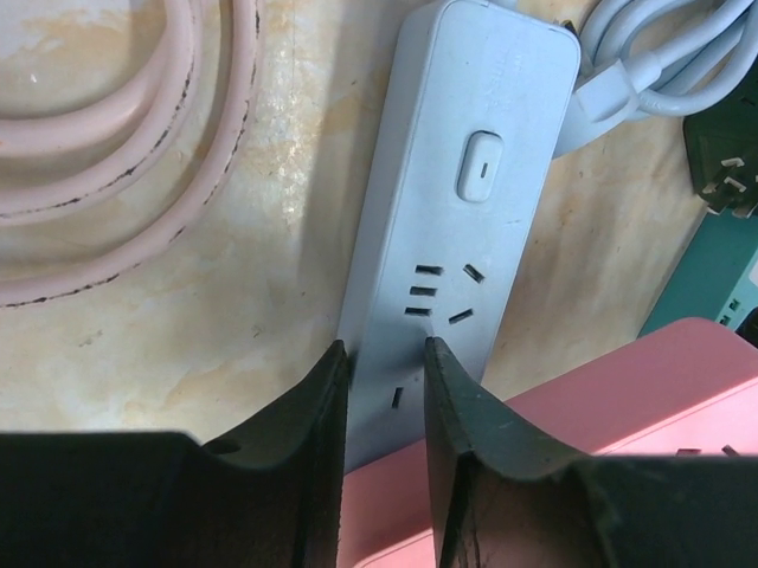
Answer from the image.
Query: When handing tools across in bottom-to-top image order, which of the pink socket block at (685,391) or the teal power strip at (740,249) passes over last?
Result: the teal power strip
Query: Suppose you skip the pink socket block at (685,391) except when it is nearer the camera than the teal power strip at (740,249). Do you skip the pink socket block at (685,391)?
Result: no
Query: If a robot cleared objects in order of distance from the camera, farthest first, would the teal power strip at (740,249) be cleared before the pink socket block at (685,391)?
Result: yes
